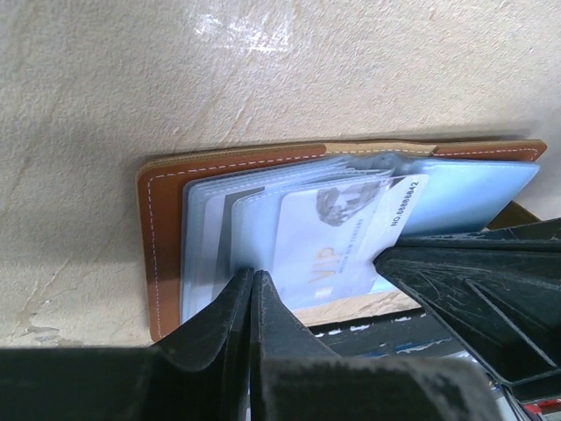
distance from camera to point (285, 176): 4.6 inches
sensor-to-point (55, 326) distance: 5.6 inches
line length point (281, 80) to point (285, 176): 1.2 inches
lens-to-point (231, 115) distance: 4.0 inches
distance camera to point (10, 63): 2.9 inches
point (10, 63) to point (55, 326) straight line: 4.3 inches
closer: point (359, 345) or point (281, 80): point (281, 80)
